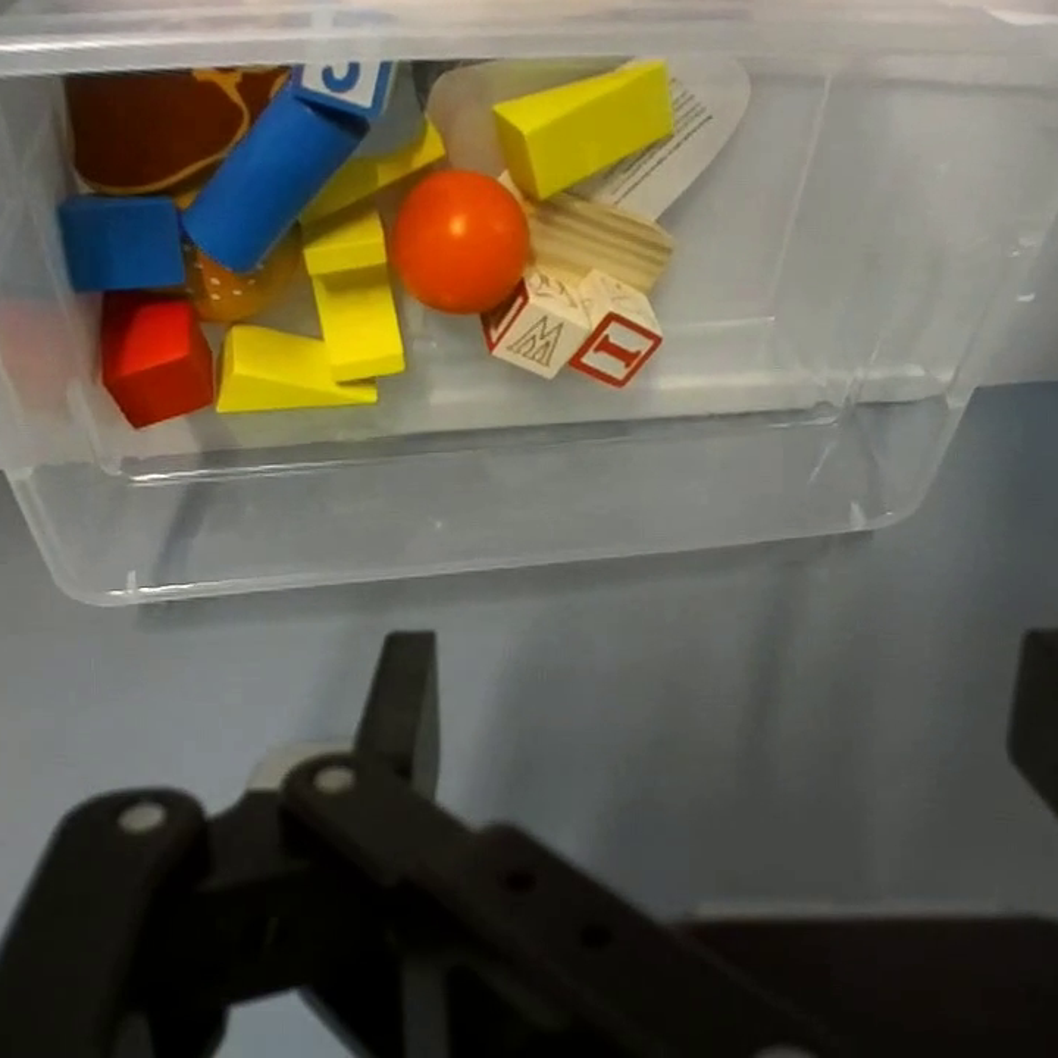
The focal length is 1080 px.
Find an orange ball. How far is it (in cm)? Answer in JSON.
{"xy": [462, 232], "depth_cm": 38.5}
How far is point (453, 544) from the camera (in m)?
0.466
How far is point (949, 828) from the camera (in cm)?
42.1
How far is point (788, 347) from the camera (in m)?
0.520
